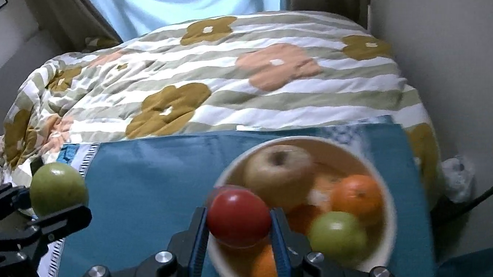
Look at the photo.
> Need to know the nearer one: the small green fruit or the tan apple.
the small green fruit
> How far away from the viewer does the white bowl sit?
I'd say 18.3 cm.
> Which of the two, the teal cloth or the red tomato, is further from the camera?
That would be the teal cloth.
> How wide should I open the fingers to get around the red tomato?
3.2 cm or so.
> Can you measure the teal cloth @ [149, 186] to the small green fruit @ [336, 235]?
Roughly 25.1 cm in a straight line.
